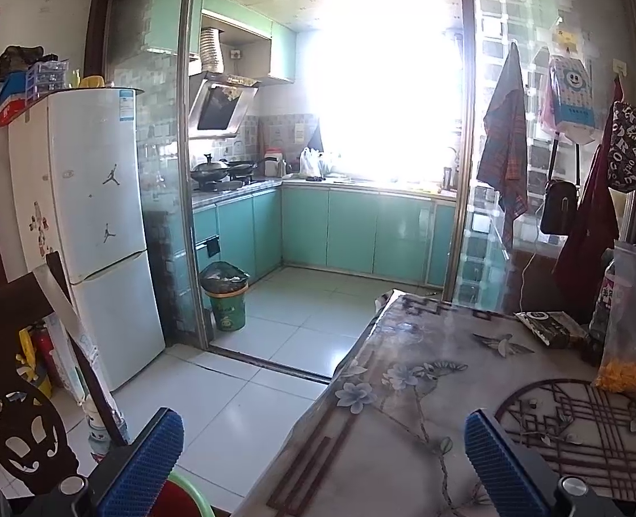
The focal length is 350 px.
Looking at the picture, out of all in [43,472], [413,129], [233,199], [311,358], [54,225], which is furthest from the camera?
[413,129]

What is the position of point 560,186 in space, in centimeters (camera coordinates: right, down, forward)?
(78.5, -27.0, 93.2)

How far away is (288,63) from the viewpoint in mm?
2977

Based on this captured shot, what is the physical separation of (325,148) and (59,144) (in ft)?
8.080

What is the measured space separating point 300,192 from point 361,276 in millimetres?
868

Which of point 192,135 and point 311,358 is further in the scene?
point 192,135

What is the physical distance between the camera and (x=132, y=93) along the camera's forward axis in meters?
1.372

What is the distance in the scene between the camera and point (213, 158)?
249.8cm

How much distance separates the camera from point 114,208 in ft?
4.651

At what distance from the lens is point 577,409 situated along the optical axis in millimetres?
405

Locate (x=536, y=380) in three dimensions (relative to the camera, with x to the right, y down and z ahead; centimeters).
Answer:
(37.7, 19.5, 48.6)

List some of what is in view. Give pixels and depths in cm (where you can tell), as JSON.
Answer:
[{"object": "patterned table", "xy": [381, 501], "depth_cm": 29.8}, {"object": "carved wooden chair", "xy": [7, 405]}, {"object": "fridge", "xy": [97, 229], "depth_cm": 134.4}, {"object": "green kitchen bin", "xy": [225, 303], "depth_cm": 201.0}]

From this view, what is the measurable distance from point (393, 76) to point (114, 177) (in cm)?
243.9

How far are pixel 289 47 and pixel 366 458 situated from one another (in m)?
3.459

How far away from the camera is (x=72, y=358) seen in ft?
1.744

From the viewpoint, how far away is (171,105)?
1500 mm

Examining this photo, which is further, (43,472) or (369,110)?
(369,110)

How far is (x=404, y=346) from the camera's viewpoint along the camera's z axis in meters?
0.596
